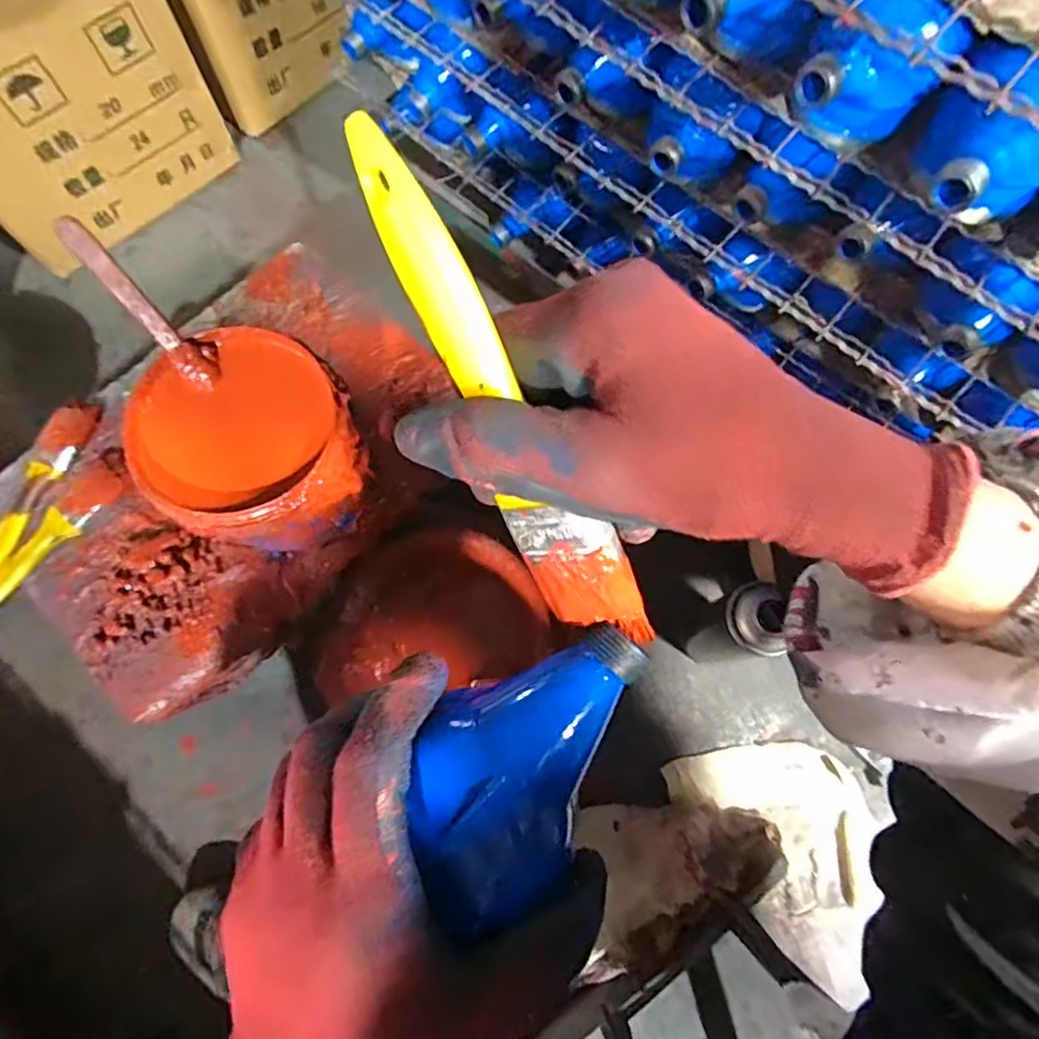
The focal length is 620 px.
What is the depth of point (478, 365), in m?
0.185
